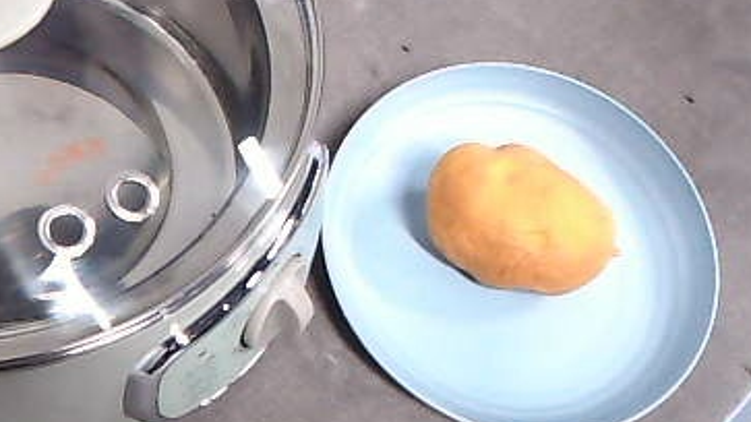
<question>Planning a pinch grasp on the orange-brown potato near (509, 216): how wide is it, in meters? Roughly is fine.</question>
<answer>0.09 meters.</answer>
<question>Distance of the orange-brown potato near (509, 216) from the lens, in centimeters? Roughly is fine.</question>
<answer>43 centimeters.</answer>
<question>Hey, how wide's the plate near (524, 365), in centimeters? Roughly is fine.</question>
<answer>20 centimeters.</answer>
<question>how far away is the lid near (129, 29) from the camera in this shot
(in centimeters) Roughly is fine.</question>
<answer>41 centimeters.</answer>
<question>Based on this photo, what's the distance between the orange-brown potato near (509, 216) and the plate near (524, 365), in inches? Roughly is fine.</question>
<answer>3 inches.</answer>
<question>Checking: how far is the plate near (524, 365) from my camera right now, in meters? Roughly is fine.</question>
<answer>0.45 meters.</answer>
